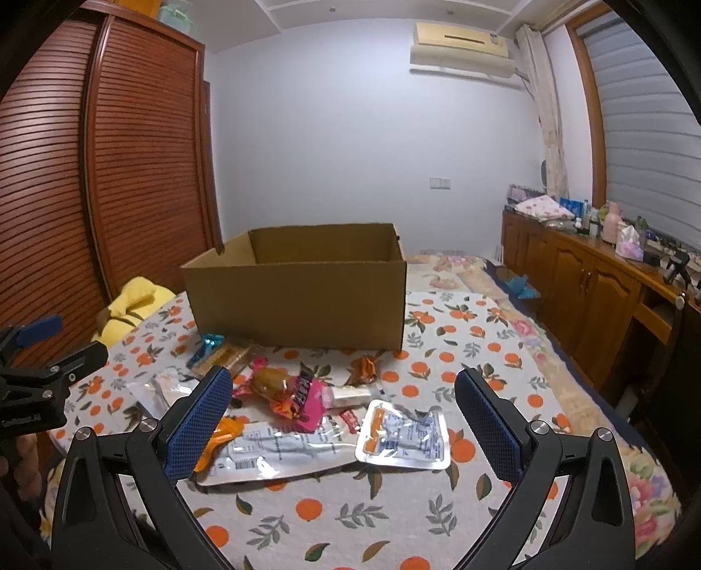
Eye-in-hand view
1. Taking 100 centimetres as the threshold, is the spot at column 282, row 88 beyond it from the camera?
yes
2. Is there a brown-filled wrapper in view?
yes
